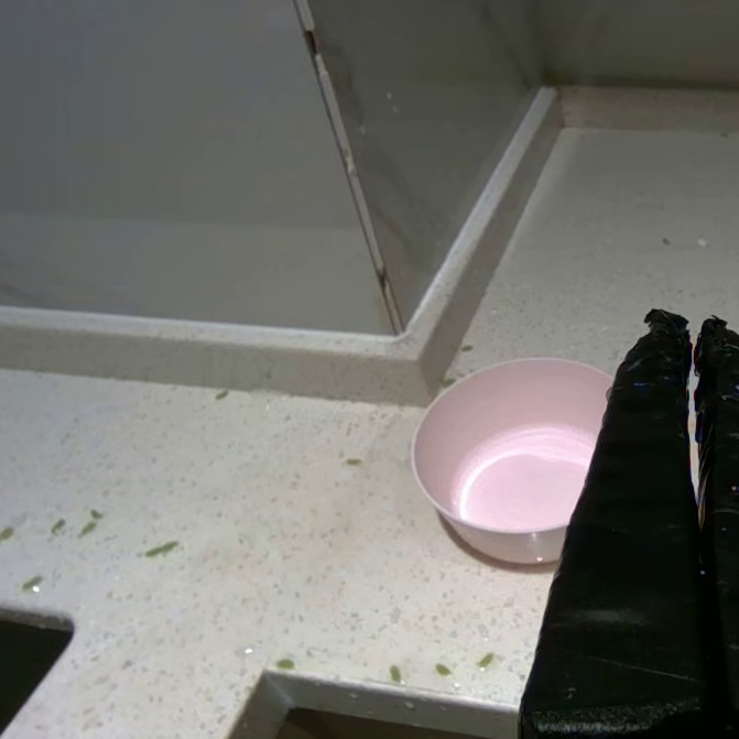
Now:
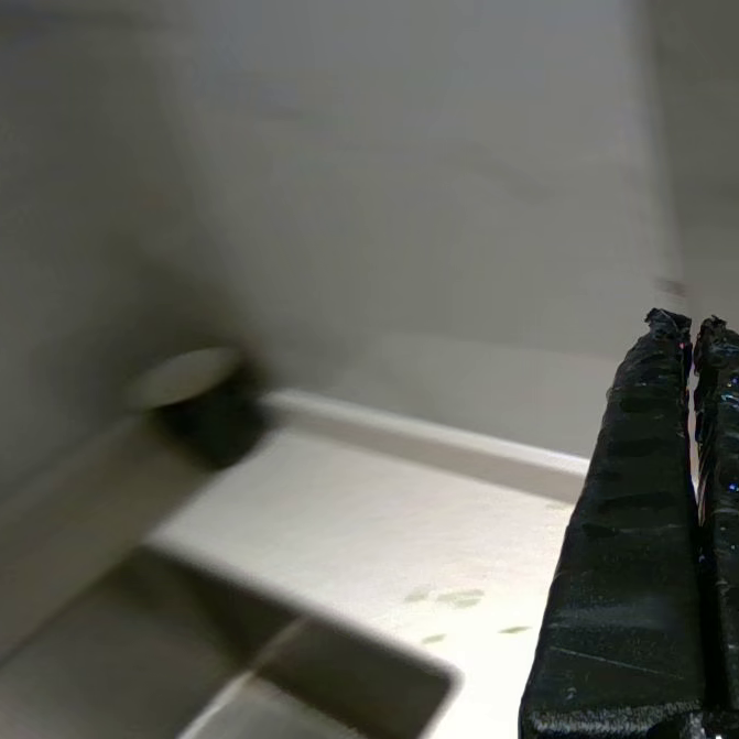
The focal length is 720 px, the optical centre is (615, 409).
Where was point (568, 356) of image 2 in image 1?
[194, 168]
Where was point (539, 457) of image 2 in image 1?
[194, 332]
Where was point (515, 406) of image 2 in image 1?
[136, 260]
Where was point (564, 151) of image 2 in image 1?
out of view
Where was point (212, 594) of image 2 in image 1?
out of view
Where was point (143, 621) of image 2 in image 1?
out of view
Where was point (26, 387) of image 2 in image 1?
out of view
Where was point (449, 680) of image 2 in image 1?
[58, 633]
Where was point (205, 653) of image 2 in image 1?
out of view
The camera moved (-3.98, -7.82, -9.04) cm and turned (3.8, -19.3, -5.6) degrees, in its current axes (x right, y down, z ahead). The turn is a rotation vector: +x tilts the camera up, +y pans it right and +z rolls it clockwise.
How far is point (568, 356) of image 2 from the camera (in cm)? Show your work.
Match in image 1: (194, 168)
Lens distortion: small
With the camera's turn undone = (194, 168) rotated by (-3.8, 19.3, 5.6) degrees = (498, 221)
Disparity in y = 221 - 356 = -135 px
Pixels from centre = 221 - 409 = -188 px
Depth = (focal length * move down - pixels from centre * move ahead) / disparity = (720 * (-7.82) - (-188) * (-9.04)) / (-135) = (-5630.4 - 1699.52) / (-135) = -7329.92 / (-135) = 54.3 cm
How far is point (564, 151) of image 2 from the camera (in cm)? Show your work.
Match in image 1: out of view, so can't triangulate
Estimated depth ~ 42.7 cm
